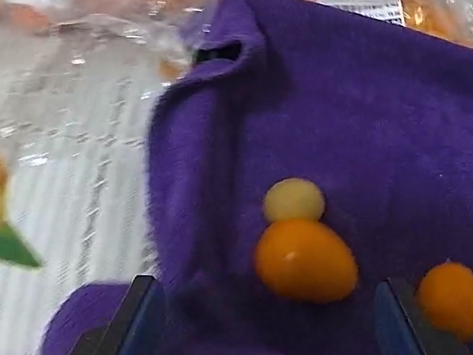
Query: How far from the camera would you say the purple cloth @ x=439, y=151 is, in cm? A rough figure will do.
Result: 26 cm
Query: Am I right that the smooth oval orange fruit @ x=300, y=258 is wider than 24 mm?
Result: Yes
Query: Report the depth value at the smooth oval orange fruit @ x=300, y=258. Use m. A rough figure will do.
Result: 0.17 m
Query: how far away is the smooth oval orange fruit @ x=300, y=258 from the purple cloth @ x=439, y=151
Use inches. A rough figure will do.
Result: 5 in
